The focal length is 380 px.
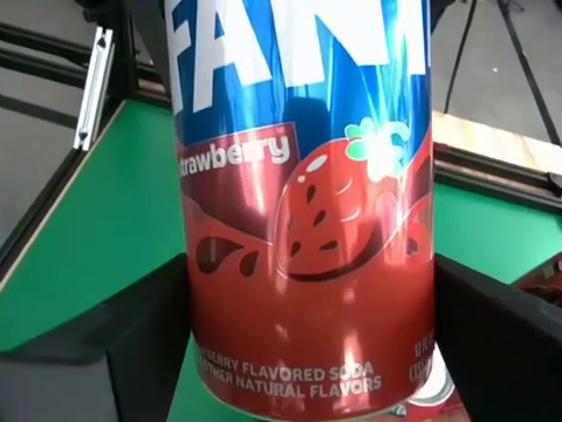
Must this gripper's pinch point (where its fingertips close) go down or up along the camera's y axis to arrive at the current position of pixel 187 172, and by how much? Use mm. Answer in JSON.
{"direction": "up", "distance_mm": 26}

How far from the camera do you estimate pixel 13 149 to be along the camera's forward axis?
56.87 inches

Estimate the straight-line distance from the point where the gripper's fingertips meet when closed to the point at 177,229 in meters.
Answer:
0.358

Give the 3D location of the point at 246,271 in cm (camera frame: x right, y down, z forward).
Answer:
(-0.7, 1.2, 7.9)

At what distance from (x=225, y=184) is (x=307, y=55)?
0.030 metres

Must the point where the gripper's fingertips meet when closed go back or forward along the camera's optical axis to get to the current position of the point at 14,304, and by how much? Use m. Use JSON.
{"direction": "forward", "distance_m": 0.247}

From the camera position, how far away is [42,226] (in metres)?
0.409

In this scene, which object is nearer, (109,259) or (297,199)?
(297,199)

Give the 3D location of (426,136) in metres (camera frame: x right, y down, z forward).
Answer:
(0.033, -0.017, 0.085)

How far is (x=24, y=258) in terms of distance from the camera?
384 millimetres

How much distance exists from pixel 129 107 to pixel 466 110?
217.1 centimetres

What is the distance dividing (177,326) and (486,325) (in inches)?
2.62

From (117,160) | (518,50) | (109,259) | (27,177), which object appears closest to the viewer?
(109,259)

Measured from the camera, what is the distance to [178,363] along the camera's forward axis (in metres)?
0.089

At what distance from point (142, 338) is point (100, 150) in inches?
18.74

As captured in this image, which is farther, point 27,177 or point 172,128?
point 27,177

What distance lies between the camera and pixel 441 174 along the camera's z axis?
0.574 meters

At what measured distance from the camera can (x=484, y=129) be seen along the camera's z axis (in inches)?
27.23

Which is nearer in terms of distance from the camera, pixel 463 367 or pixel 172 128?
pixel 463 367

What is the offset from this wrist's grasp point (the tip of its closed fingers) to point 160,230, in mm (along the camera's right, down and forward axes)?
(-148, 4, 327)

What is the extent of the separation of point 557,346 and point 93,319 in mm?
78

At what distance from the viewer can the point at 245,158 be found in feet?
0.251

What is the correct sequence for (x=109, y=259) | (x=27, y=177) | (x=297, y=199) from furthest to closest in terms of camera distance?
(x=27, y=177), (x=109, y=259), (x=297, y=199)

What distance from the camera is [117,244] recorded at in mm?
415

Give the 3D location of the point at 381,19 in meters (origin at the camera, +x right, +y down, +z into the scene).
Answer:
(0.020, -0.038, 0.074)

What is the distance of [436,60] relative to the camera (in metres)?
2.499
